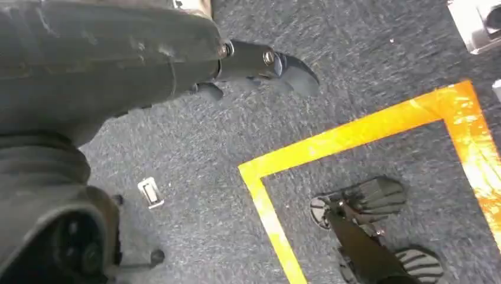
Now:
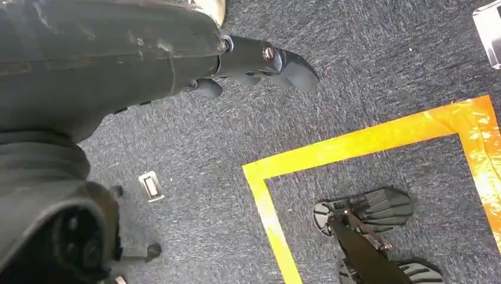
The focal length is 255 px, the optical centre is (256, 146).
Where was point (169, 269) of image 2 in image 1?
[174, 274]
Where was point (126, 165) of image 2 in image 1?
[124, 173]
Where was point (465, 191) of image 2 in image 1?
[454, 175]
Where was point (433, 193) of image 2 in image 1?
[424, 179]
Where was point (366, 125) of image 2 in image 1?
[355, 117]
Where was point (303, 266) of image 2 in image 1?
[304, 261]
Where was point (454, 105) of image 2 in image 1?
[438, 91]
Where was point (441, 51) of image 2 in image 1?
[420, 41]
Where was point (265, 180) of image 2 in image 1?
[261, 179]
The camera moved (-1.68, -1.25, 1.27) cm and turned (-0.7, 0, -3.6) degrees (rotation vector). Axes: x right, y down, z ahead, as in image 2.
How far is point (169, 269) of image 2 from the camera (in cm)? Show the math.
Same point in image 1: (174, 274)
Lens distortion: small
With the camera's turn undone = (174, 274) rotated by (0.7, 0, 3.6) degrees = (167, 265)
Disparity in y = 265 - 269 = -4 px, too small to triangulate
Depth ≈ 104.7 cm
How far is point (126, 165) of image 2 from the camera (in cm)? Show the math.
Same point in image 1: (124, 173)
Lens distortion: small
With the camera's turn undone = (124, 173) rotated by (0.7, 0, 3.6) degrees = (123, 162)
Disparity in x = 123 - 126 = -3 px, too small to triangulate
Depth ≈ 104.3 cm
